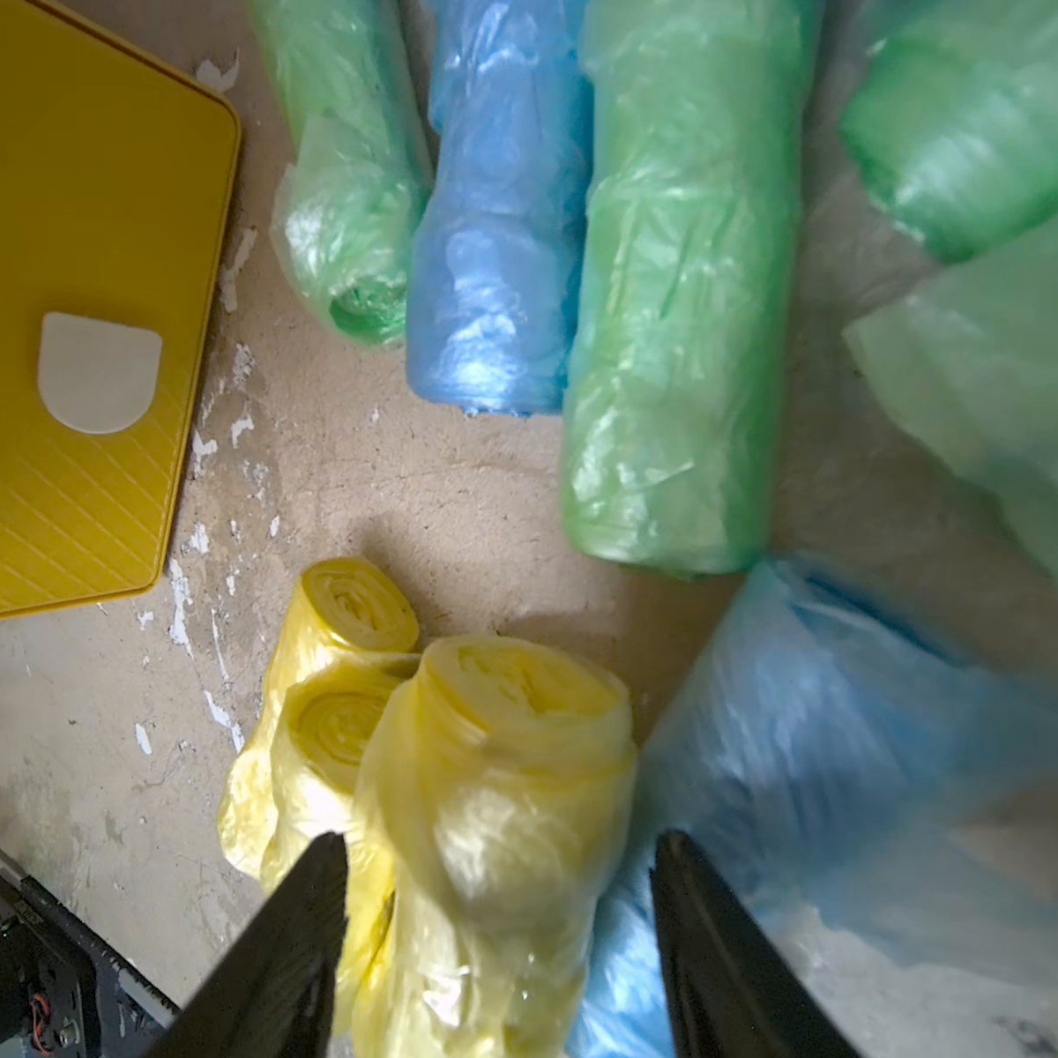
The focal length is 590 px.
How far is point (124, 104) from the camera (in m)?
0.18
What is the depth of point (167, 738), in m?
0.28
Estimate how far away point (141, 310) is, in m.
0.21
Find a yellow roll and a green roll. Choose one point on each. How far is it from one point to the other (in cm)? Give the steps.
Yellow roll: at (349, 611), depth ≈ 16.6 cm
Green roll: at (696, 68), depth ≈ 9.1 cm
Gap across the image ≈ 11.3 cm
Depth gap = 16.6 - 9.1 = 7.5 cm
Straight-line distance = √(gap across the image² + depth gap²) = √(11.3² + 7.5²) = 13.6 cm
